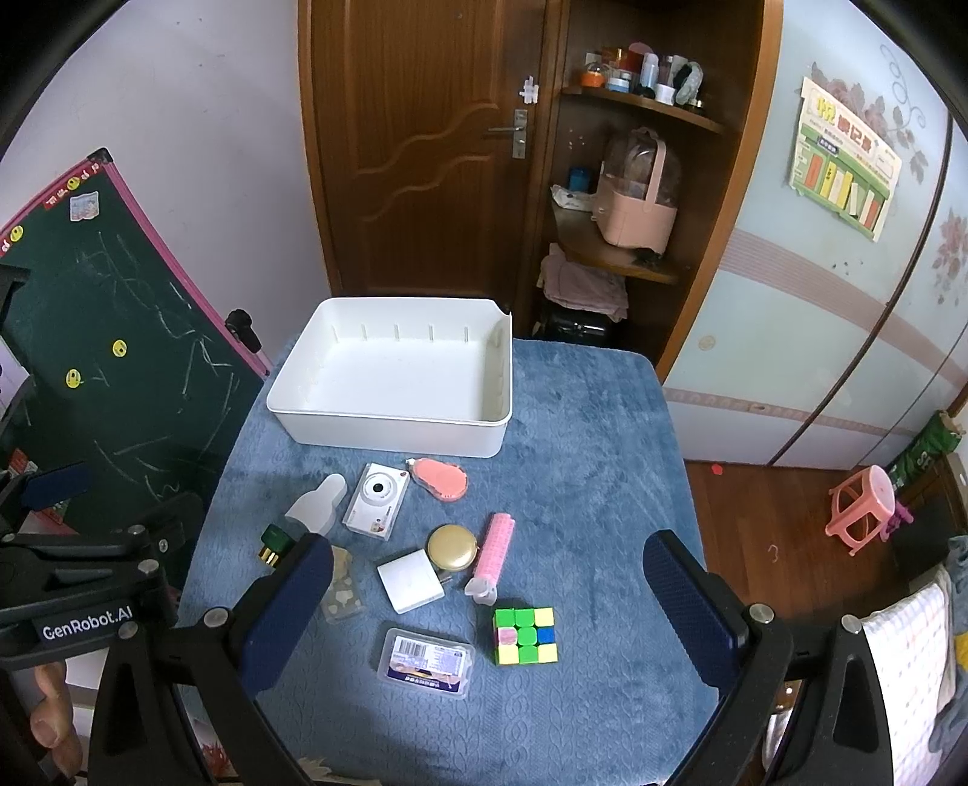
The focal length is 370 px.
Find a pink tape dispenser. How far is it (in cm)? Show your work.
Pixel: (445, 481)
Edge pixels: (411, 473), (466, 488)
Apparent span = sqrt((466 - 411)**2 + (488 - 473)**2) = 57 px
True span ~ 6.9 cm
Distance = focal length * true span / apparent span = 370 * 6.9 / 57 = 44.8 cm
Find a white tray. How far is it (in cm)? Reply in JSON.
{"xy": [401, 375], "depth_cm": 56.4}
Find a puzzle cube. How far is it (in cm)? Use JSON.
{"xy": [522, 631], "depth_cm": 30.4}
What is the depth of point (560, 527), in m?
0.425
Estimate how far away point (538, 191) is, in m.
1.118
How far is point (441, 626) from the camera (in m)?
0.348
